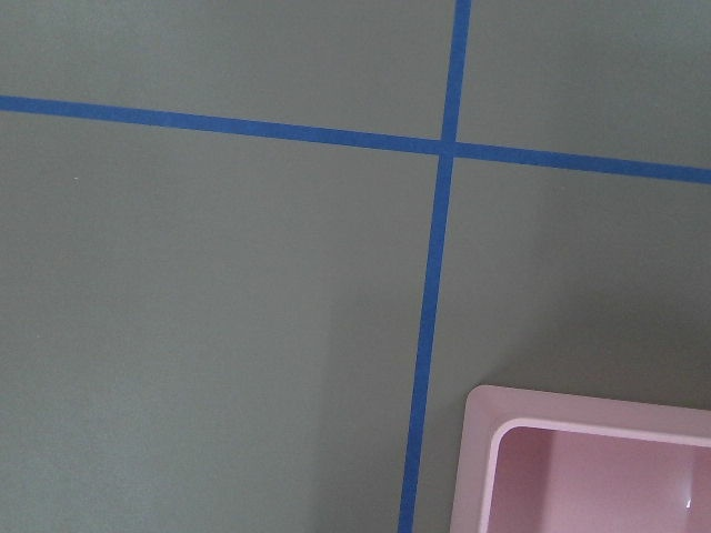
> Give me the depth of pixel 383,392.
35.5 centimeters
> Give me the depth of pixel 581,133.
34.6 centimeters
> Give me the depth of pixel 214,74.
34.7 centimeters
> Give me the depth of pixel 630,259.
34.9 centimeters
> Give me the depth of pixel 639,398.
35.3 centimeters
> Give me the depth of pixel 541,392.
34.7 centimeters
